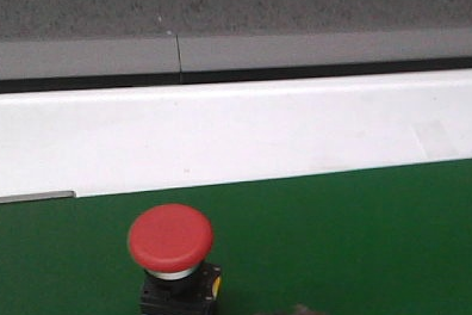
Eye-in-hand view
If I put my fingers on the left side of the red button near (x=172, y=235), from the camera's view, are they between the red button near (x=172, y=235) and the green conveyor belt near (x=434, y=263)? No.
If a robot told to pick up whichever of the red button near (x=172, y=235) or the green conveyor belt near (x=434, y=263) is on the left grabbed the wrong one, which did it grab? The green conveyor belt.
